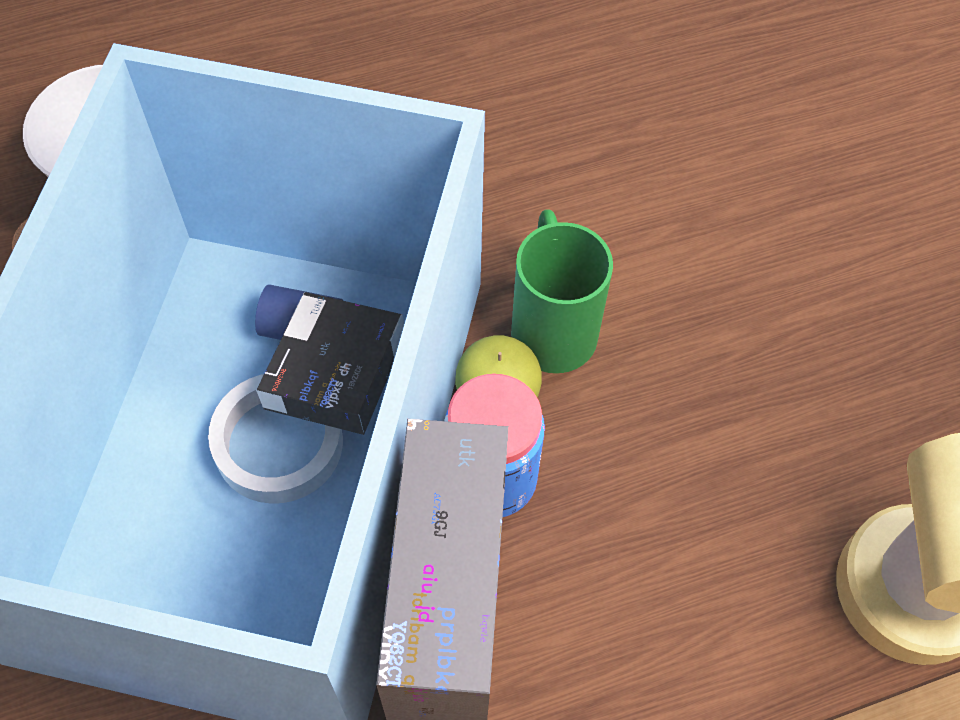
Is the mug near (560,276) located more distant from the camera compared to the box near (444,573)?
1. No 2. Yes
2. Yes
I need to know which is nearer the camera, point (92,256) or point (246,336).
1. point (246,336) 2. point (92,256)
2. point (92,256)
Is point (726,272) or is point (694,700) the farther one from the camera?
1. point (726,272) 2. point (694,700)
1. point (726,272)
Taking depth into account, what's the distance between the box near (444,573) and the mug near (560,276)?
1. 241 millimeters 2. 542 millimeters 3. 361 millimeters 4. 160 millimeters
3. 361 millimeters
